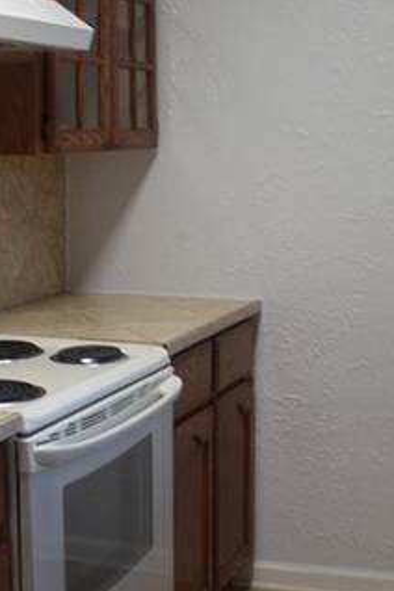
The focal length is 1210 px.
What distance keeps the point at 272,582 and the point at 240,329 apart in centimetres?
80

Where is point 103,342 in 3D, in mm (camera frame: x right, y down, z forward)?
(-220, 111, 2846)

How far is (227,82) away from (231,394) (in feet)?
2.95

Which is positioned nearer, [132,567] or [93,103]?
[132,567]

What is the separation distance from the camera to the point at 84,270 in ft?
12.1

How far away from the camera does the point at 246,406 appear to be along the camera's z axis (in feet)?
11.4

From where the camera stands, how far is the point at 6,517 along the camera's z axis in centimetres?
214

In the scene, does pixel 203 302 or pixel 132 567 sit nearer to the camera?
pixel 132 567

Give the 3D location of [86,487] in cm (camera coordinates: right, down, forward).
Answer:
(-22, 38, 237)

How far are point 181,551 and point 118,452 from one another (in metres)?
0.65

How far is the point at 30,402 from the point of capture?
87.3 inches

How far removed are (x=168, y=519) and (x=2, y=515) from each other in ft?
2.42

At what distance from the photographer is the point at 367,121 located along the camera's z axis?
336 centimetres

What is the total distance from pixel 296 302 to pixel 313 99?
0.58 m

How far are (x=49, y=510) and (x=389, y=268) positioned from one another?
1502 millimetres

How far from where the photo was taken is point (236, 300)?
353 cm

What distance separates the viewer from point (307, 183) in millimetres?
3433

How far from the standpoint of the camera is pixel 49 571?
7.31 ft

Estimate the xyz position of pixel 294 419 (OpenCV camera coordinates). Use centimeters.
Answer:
(29, 36, 354)

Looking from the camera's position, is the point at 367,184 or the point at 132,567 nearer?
the point at 132,567

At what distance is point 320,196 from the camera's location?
3.43m
